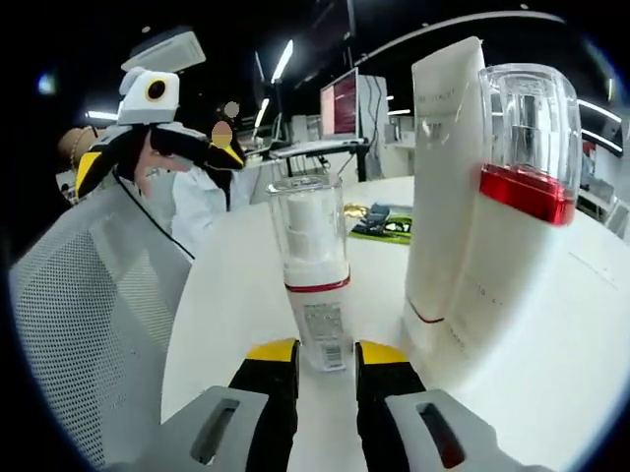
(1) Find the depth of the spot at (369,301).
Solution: Close to 18.2 cm.
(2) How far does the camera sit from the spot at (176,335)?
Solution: Estimated at 15.0 cm.
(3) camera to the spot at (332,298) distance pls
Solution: Roughly 8.1 cm from the viewpoint.
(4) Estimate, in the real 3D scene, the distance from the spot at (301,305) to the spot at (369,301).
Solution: Around 11.1 cm, point to point.
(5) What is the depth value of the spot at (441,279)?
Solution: It's 9.7 cm away.
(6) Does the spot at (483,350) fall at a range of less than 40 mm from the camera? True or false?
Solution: False.
